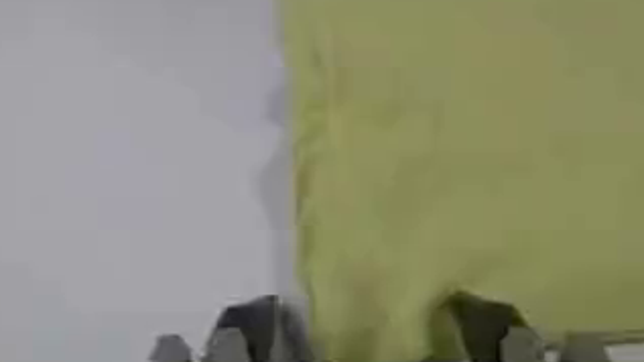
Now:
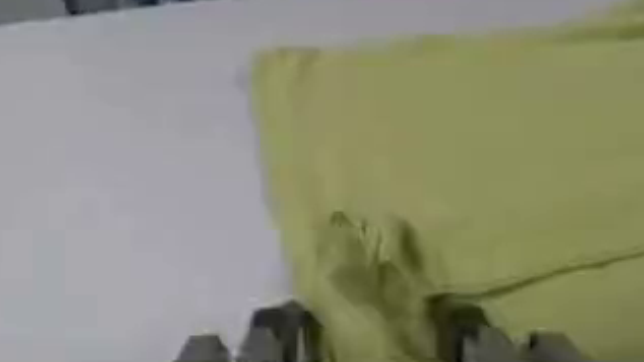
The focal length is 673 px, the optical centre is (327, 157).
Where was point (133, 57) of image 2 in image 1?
out of view
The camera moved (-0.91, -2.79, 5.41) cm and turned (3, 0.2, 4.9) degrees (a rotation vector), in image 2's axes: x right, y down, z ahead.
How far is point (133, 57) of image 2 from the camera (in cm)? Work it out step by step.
Match in image 1: out of view, so can't triangulate
Depth ≈ 49.1 cm
